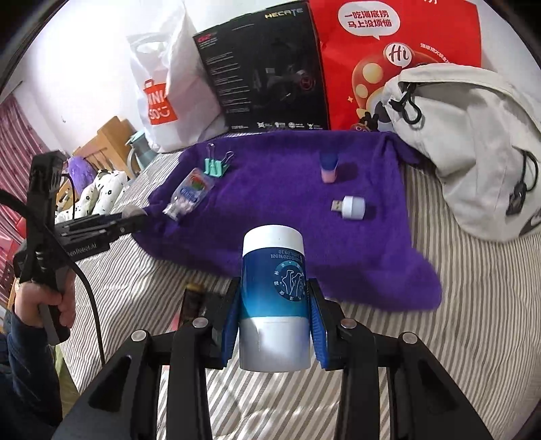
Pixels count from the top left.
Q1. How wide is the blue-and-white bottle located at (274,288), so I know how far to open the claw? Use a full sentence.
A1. To grasp the blue-and-white bottle located at (274,288), the gripper must open about 3.2 centimetres.

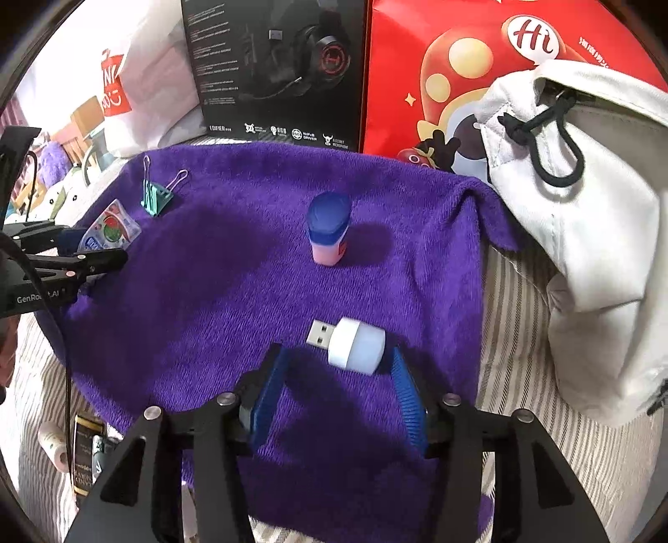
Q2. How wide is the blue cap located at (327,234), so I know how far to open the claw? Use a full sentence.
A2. To grasp the blue cap located at (327,234), the gripper must open about 2.2 centimetres.

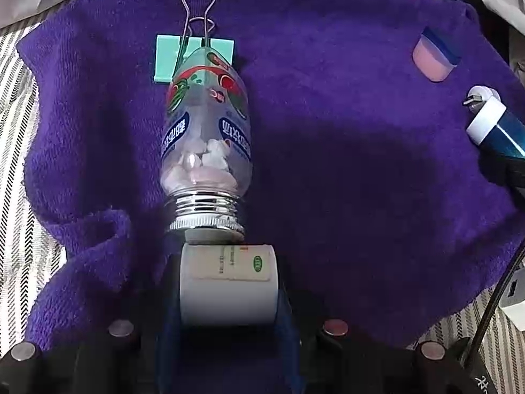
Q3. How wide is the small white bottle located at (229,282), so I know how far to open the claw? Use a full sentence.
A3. To grasp the small white bottle located at (229,282), the gripper must open about 3.0 centimetres.

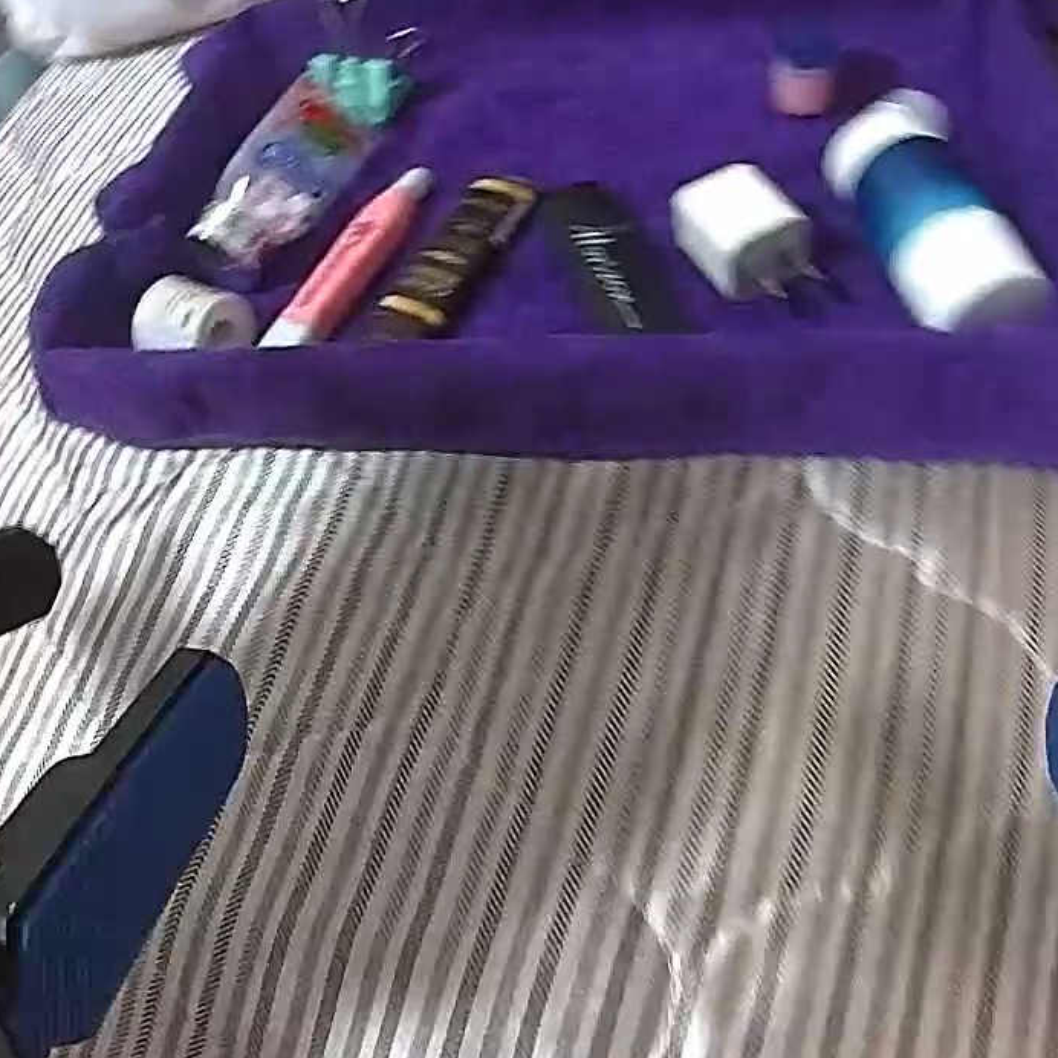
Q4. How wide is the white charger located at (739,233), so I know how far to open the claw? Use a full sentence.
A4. To grasp the white charger located at (739,233), the gripper must open about 4.1 centimetres.

